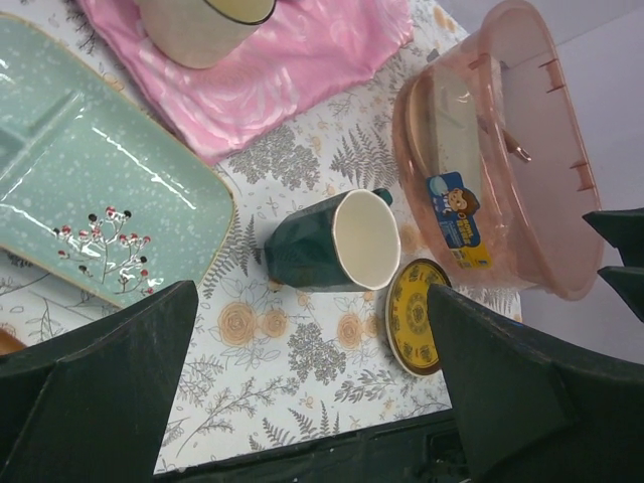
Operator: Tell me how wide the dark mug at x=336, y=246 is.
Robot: 0.077 metres
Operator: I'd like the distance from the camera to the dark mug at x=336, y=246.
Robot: 0.295 metres
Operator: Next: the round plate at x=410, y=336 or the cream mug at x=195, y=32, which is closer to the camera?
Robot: the cream mug
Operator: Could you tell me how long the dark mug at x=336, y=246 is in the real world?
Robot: 0.120 metres
